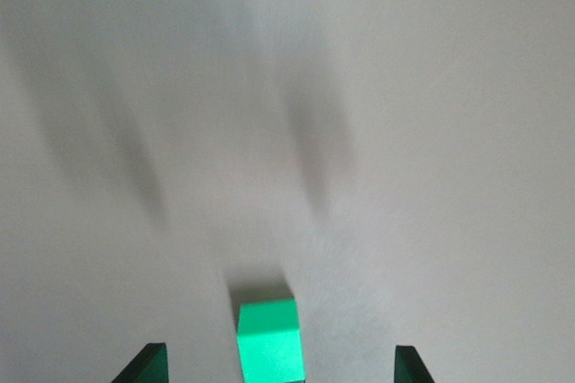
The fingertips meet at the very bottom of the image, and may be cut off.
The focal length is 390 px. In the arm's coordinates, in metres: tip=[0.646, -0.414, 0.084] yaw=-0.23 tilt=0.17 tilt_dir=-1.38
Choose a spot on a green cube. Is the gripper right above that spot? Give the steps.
Green cube: pixel (269, 338)
Going straight down, the gripper lands at: (281, 330)
Error right in the image ≈ -0.007 m
Error up in the image ≈ -0.003 m
Image right, in the arm's axes = (cos(yaw), sin(yaw)) = (cos(-0.23), sin(-0.23)) = (0.974, -0.228)
Image up, in the arm's axes = (-sin(yaw), cos(yaw)) = (0.228, 0.974)
Move = error right * image right + error up * image up = -0.007 * (0.974, -0.228) + (-0.003) * (0.228, 0.974) = (-0.008, -0.001) m
New position = tip + move = (0.646, -0.414) + (-0.008, -0.001) = (0.638, -0.415) m
Length of the move = sqrt((-0.008)^2 + (-0.001)^2) = 0.008 m
Lined up (within 0.02 m)? 0.008 < 0.02, so yes
